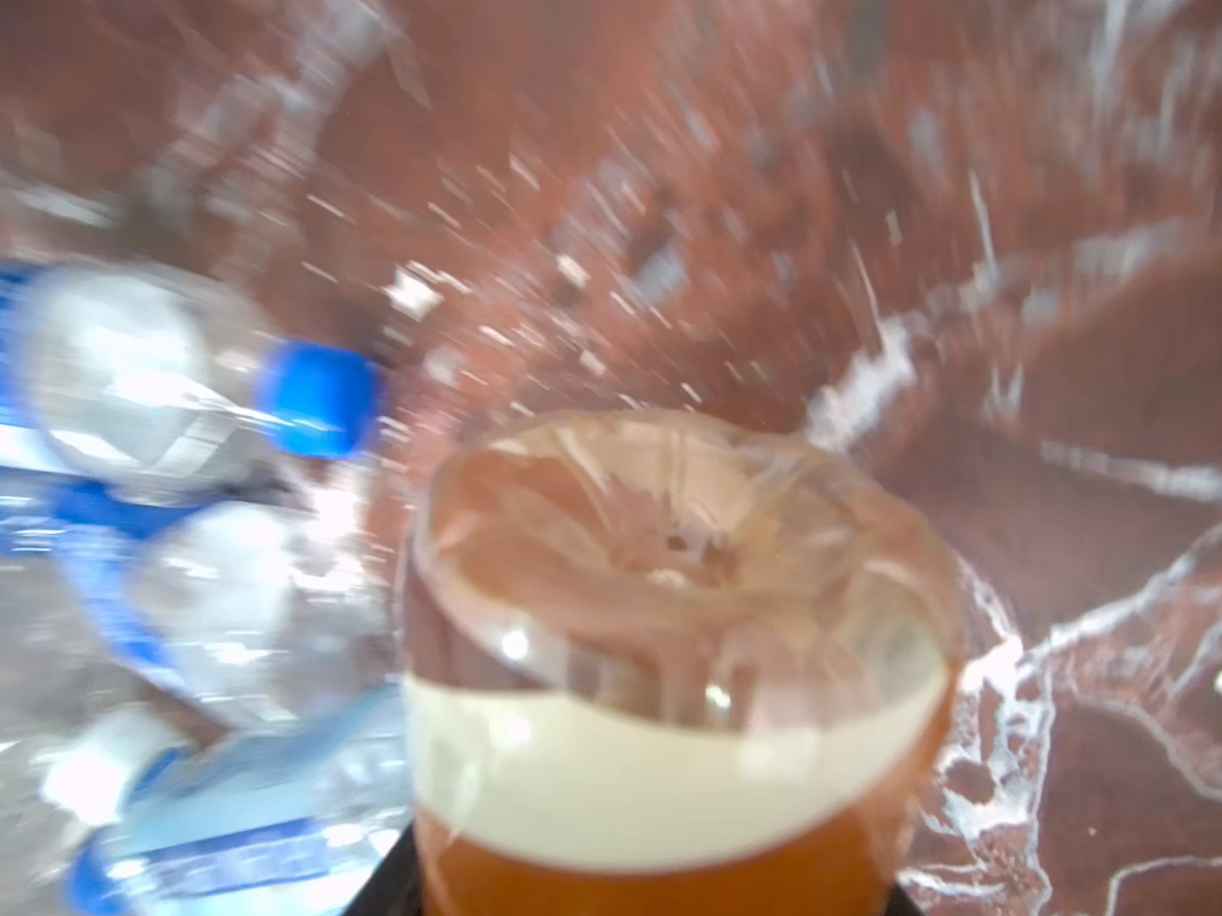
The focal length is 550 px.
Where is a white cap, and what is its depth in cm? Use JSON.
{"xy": [122, 743], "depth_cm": 18.5}
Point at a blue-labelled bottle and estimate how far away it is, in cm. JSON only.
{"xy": [122, 375], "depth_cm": 13.6}
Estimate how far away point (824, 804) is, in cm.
8.9
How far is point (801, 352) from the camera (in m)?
0.146
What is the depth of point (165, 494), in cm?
15.6
